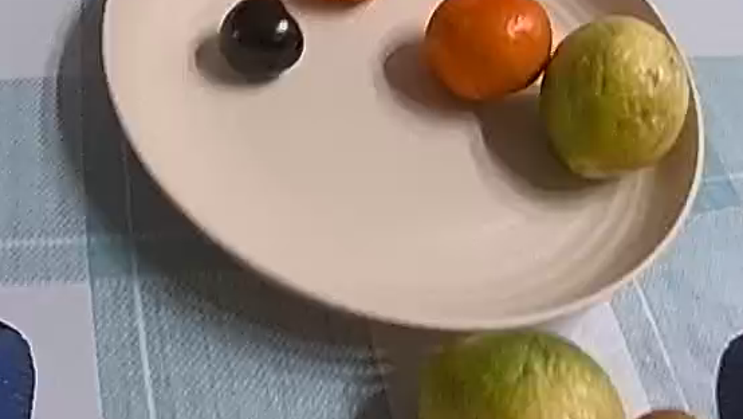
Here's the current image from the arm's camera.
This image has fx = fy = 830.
If you were aiming the camera, would you swing it right or left to put the yellow-green guava dead centre? Format: JSON
=> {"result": "right"}
To place a cup beside the yellow-green guava on the side away from the dark plum, should it go left or right of the yellow-green guava in the image? Format: JSON
=> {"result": "right"}
